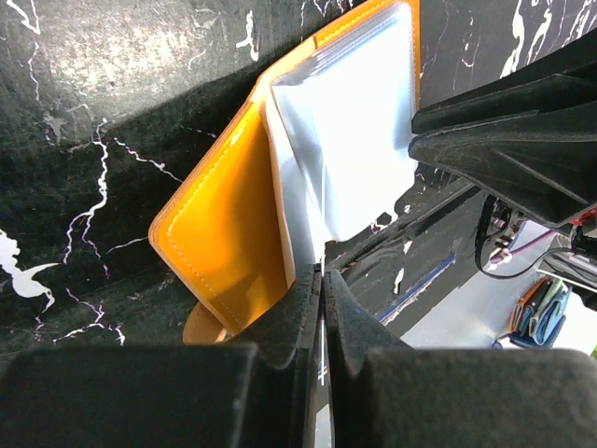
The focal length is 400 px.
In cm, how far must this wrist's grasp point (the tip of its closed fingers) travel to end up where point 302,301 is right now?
4.2

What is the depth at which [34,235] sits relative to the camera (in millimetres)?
126

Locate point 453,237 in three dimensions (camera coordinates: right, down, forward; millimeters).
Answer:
(145, 13, 365)

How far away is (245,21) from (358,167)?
75 mm

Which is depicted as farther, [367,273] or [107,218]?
[367,273]

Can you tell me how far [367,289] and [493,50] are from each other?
0.19 m

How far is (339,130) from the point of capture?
0.16 metres

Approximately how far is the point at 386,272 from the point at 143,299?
0.19m

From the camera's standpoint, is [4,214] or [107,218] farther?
[107,218]

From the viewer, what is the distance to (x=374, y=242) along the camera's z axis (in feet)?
0.88

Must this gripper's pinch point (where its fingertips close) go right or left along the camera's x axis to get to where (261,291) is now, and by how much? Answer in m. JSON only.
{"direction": "left", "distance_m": 0.022}

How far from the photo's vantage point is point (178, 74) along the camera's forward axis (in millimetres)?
131

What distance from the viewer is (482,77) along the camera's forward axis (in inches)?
10.35

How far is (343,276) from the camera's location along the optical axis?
0.27m

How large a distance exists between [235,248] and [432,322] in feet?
1.13

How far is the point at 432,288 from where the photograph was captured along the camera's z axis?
37.6 cm

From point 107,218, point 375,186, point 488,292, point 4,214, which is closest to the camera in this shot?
point 4,214

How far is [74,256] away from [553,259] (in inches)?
30.56

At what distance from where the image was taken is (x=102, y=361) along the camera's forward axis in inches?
1.34

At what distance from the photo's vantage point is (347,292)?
115mm

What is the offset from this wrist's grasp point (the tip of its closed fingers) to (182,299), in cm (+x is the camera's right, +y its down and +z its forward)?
(-5.8, 1.3, 2.7)

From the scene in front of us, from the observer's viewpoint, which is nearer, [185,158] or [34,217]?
[34,217]

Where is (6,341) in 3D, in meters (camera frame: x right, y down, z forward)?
(-0.093, 0.038, 0.135)

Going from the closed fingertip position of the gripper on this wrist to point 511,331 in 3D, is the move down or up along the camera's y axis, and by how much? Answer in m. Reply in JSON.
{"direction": "down", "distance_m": 0.193}

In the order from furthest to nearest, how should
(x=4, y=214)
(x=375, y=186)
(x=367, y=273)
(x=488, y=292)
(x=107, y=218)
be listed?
(x=488, y=292)
(x=367, y=273)
(x=375, y=186)
(x=107, y=218)
(x=4, y=214)

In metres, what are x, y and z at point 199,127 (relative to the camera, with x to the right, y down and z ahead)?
(-0.034, -0.034, 0.145)

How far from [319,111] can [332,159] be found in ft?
0.07
